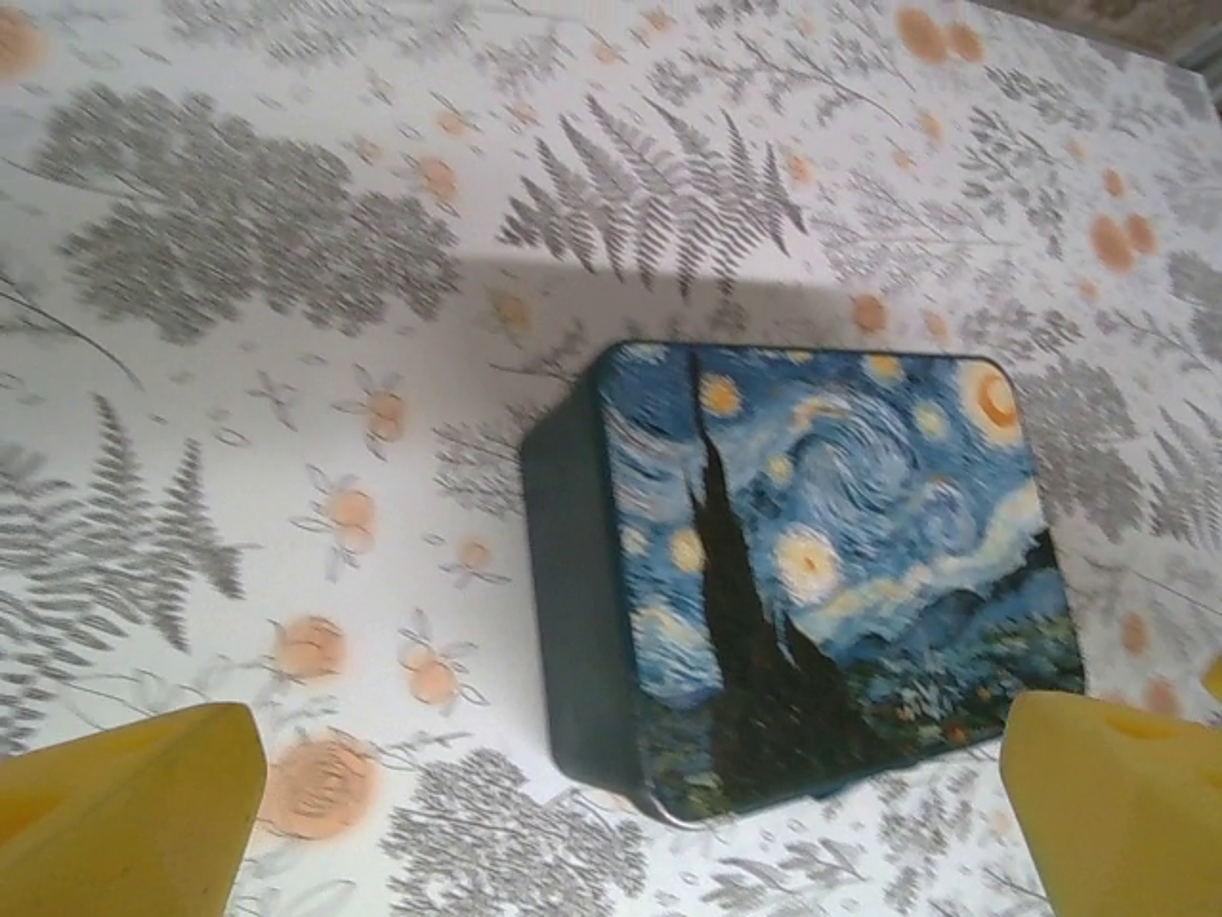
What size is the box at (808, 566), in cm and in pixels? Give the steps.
Real size ≈ 18.1 cm
Opposite edges: (535, 596), (1049, 540)
Size in the image = sqrt((1049 - 535)^2 + (596 - 540)^2) = 517 px
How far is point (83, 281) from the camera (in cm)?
22.1
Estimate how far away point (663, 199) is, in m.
0.33
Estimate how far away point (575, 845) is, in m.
0.24
